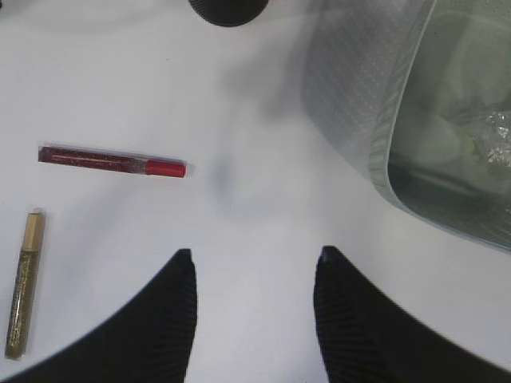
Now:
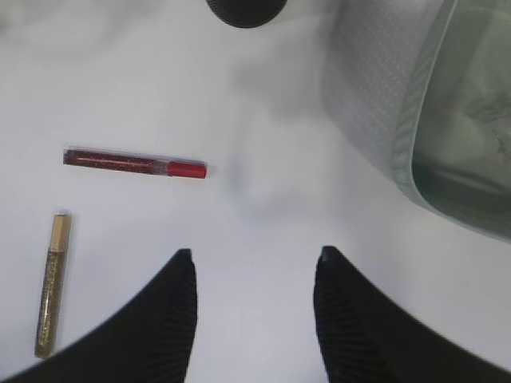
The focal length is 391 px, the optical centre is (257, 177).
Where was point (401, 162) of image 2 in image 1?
[378, 163]
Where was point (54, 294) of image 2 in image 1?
[27, 295]
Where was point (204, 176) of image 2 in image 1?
[182, 175]
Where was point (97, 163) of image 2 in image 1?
[72, 161]
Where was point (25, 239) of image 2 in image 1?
out of view
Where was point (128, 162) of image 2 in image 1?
[105, 160]
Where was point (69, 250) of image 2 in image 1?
[42, 249]
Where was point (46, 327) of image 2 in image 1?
[17, 328]
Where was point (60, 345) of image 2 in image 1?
[32, 345]
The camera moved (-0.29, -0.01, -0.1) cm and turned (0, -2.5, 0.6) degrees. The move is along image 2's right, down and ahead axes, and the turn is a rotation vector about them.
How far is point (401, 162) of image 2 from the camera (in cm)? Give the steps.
Match in image 1: (378, 163)
Lens distortion: small
Corrected for the turn = (378, 163) rotated by (0, 2.5, -0.6) degrees = (397, 161)
Parallax in x = 397 - 401 = -4 px, too small to triangulate
Depth ≈ 27.0 cm
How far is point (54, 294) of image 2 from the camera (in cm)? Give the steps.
Match in image 1: (27, 295)
Lens distortion: small
Corrected for the turn = (27, 295) rotated by (0, 2.5, -0.6) degrees = (51, 294)
Parallax in x = 51 - 54 = -3 px, too small to triangulate
Depth ≈ 35.5 cm
